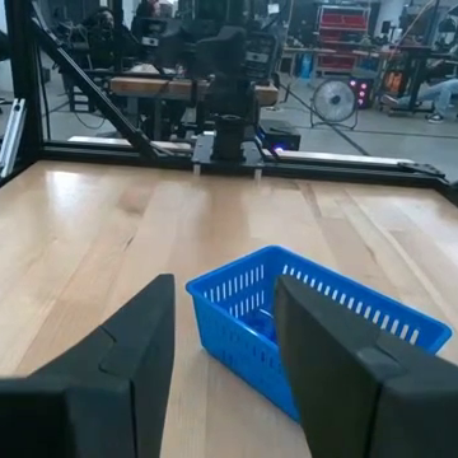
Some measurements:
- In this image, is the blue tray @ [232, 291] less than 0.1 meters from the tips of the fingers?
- no
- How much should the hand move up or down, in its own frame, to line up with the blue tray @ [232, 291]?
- 0.112 meters down
